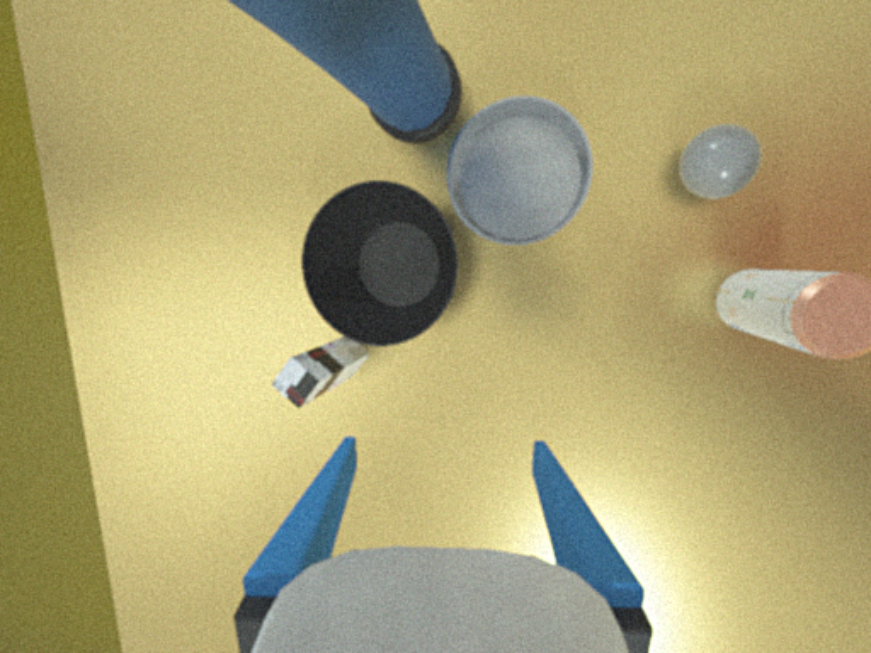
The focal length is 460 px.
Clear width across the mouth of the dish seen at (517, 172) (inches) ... 5 inches
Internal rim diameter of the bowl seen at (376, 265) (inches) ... 6 inches
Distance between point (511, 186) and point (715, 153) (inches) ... 6 inches
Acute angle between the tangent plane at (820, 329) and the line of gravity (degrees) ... 90°
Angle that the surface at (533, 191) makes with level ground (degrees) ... 0°
